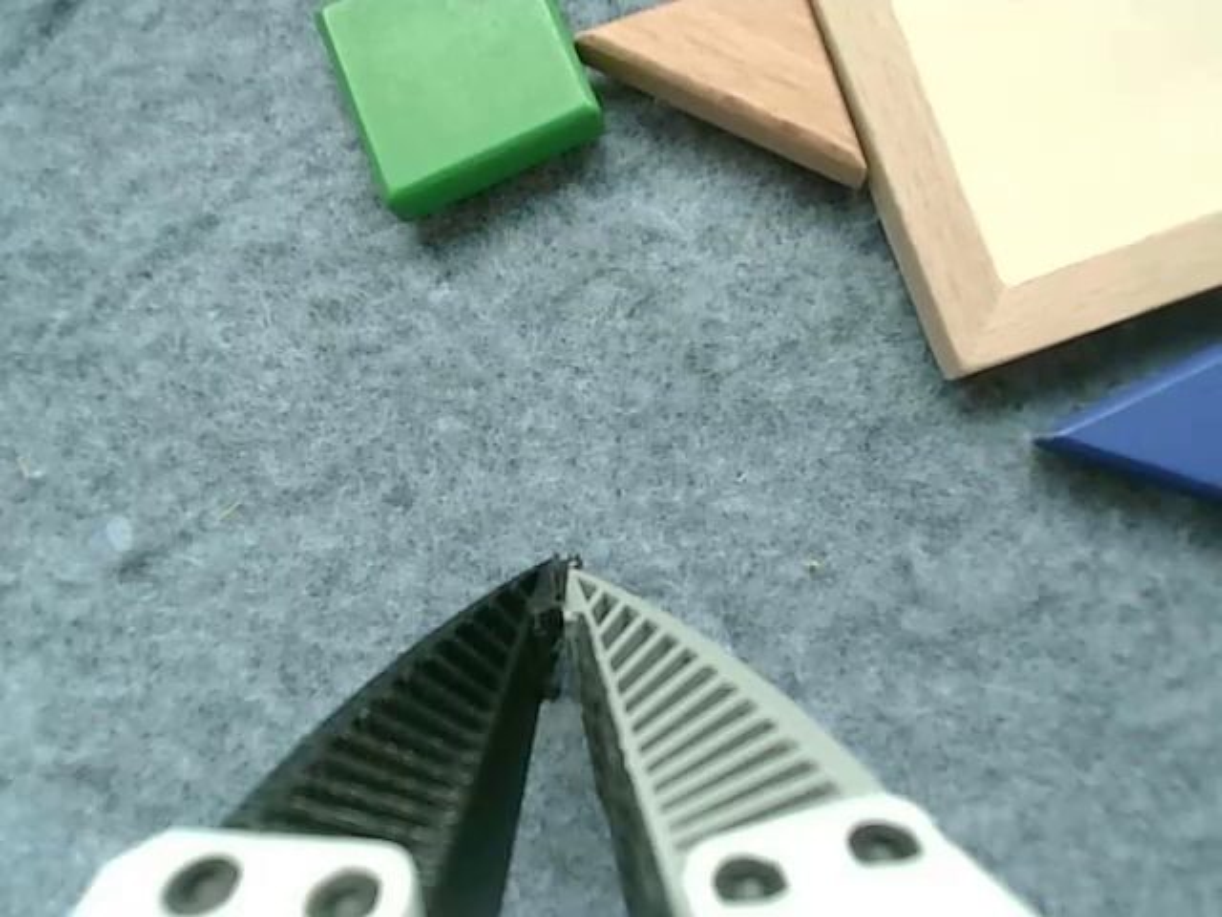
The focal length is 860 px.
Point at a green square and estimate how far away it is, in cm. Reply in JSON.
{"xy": [468, 90], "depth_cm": 13.0}
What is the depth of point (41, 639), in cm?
14.3
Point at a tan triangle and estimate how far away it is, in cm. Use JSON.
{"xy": [745, 65], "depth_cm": 12.6}
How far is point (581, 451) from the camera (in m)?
0.14
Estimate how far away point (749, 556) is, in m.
0.13
